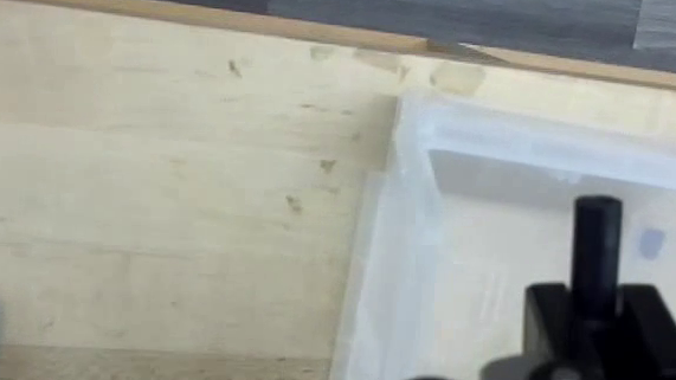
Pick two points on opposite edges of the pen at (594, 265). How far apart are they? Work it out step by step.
True span ≈ 2.6 cm
Edges: (592, 326), (598, 196)
Span in pixels = √((598 − 592)² + (326 − 196)²) = 130 px
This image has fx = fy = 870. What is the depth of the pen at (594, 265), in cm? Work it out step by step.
Distance from the camera = focal length × true span / span in pixels = 870 × 2.6 / 130 = 17.4 cm
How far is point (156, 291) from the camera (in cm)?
36.3
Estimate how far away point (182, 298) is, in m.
0.366
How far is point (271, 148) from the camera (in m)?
0.356
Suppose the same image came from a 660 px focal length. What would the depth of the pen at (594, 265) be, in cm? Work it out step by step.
Distance from the camera = focal length × true span / span in pixels = 660 × 2.6 / 130 = 13.2 cm
